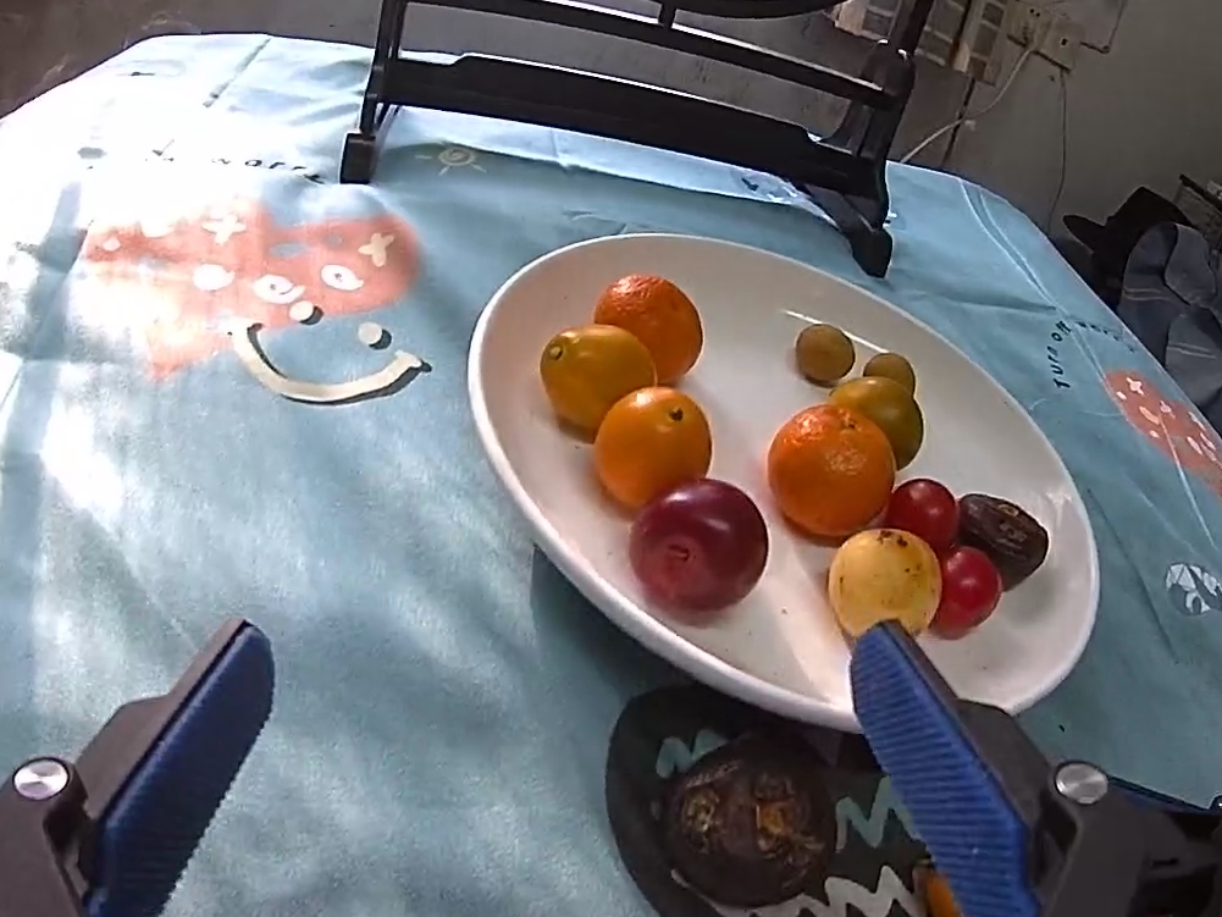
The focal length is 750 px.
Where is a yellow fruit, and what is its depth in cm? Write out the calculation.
Position in the image: (596, 364)
Edge pixels: (552, 403), (632, 336)
Apparent size = √((632 − 552)² + (403 − 336)²) = 104 px
Physical size ≈ 3.7 cm
Distance = focal length × physical size ÷ apparent size = 750 × 3.7 ÷ 104 = 26.7 cm
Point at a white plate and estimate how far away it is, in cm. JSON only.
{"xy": [773, 651], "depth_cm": 21.2}
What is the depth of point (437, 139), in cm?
46.4
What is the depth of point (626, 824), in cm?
17.0
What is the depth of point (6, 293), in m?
0.245
